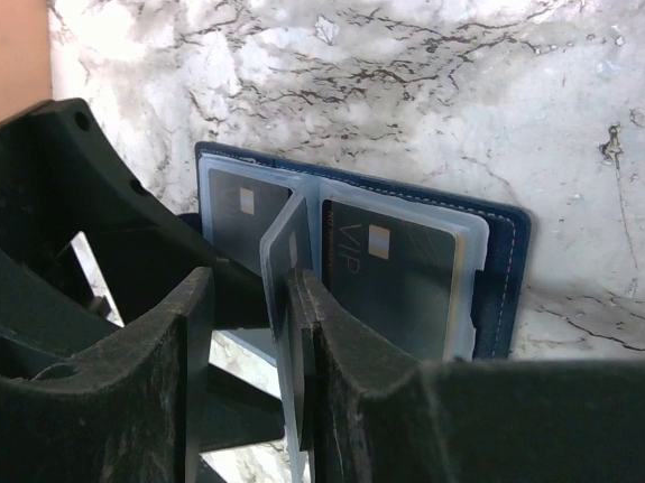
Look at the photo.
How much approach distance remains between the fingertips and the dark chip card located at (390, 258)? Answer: About 1.6 cm, forward only.
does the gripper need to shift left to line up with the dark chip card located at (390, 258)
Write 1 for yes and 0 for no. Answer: 0
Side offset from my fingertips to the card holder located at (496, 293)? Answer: It comes to 7.5 cm to the right.
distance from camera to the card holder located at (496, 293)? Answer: 14.9 cm from the camera.
